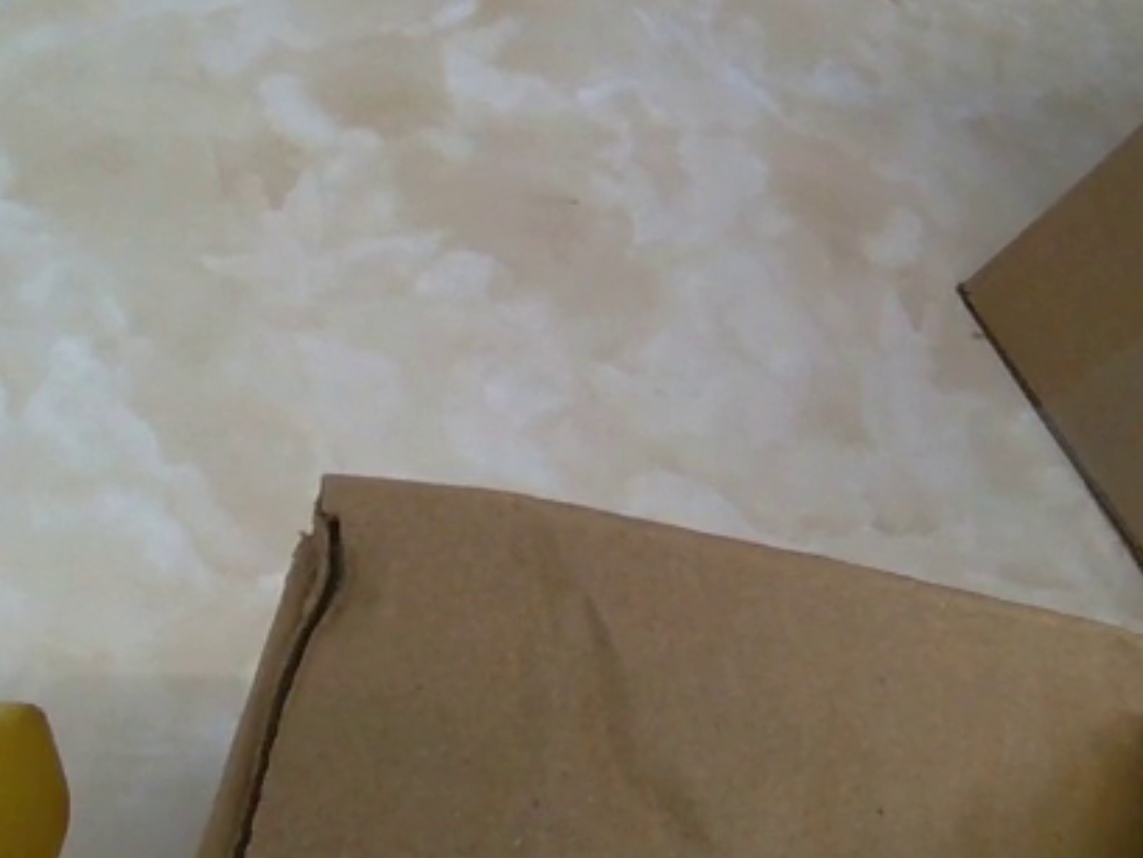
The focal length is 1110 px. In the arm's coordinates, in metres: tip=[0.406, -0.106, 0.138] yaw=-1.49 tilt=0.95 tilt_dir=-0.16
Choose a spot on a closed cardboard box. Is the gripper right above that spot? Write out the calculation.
Closed cardboard box: at (701, 808)
Going straight down, the gripper lands at: (607, 768)
Offset right in the picture ~ 0.009 m
Offset up in the picture ~ -0.003 m
Picture right, in the arm's axes = (cos(yaw), sin(yaw)) = (cos(-1.49), sin(-1.49)) = (0.081, -0.997)
Picture up, in the arm's axes = (-sin(yaw), cos(yaw)) = (0.997, 0.081)
Move = offset right * picture right + offset up * picture up = 0.009 * (0.081, -0.997) + (-0.003) * (0.997, 0.081) = (-0.002, -0.009) m
Target = tip + move = (0.406, -0.106) + (-0.002, -0.009) = (0.404, -0.115) m
Distance to move = sqrt((-0.002)**2 + (-0.009)**2) = 0.009 m
Lined up (within 0.02 m)? 0.009 < 0.02, so yes
